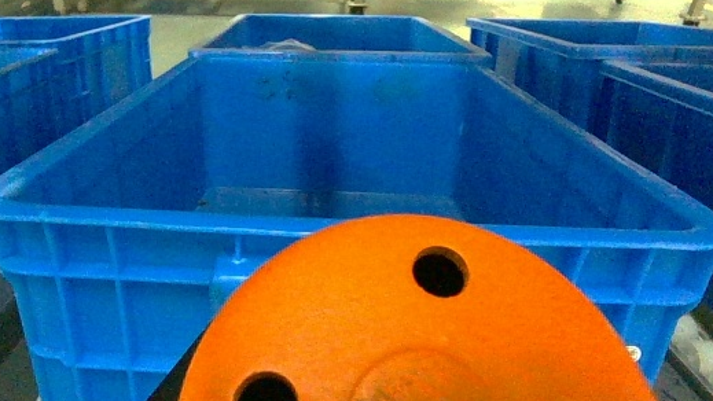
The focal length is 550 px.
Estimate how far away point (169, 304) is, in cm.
23.8
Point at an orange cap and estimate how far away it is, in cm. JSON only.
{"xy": [423, 382], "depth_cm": 6.5}
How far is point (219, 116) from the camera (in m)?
0.618
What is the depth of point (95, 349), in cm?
25.2
